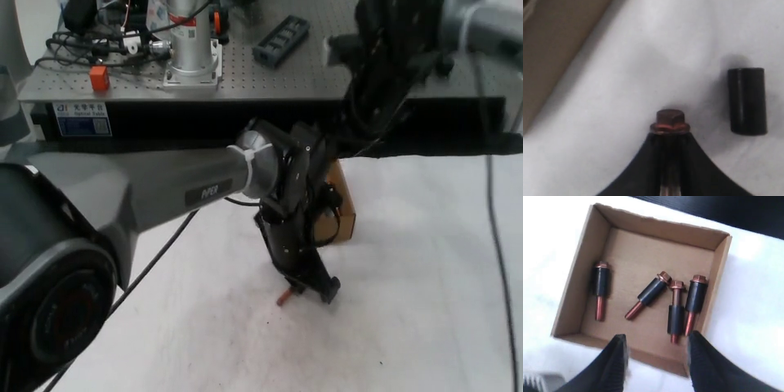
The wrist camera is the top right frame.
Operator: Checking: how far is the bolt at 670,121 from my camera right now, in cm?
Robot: About 10.8 centimeters from the camera.
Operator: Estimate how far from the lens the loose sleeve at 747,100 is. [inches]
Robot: Somewhere near 4.7 inches.
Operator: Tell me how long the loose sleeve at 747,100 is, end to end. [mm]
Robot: 36 millimeters or so.
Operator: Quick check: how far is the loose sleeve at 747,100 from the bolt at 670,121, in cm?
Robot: Approximately 4.4 centimeters.
